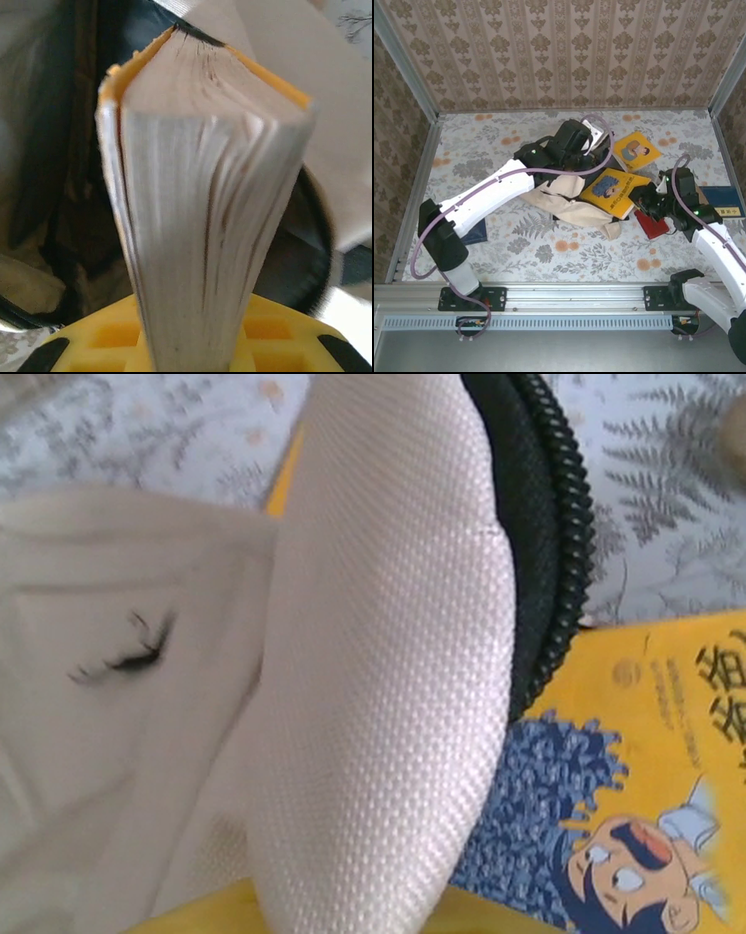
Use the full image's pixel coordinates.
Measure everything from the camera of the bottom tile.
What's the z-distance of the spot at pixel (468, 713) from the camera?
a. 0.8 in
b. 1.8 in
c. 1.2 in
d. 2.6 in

d. 2.6 in

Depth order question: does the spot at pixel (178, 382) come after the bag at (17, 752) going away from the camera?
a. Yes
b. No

a. Yes

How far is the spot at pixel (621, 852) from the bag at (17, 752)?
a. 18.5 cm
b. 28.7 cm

b. 28.7 cm

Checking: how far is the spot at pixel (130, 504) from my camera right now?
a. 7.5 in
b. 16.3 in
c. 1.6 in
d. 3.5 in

b. 16.3 in

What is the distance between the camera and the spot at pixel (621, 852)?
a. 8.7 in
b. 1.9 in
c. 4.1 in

a. 8.7 in

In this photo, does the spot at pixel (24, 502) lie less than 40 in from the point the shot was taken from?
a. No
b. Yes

b. Yes

